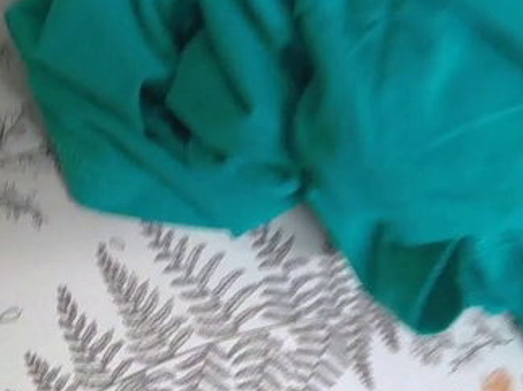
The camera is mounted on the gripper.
(1) The teal fabric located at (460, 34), relative to the gripper: left side or right side? Reply in plain English.
Solution: Going by the photo, right.
(2) Wrist camera view: which way, up or down, to aim the gripper at the teal fabric? Reply in plain English.
Solution: Move up in the image.
(3) Along the approach direction, how far must the gripper still advance to reach the teal fabric? Reply in plain English.
Solution: 102 millimetres from the fingertips.
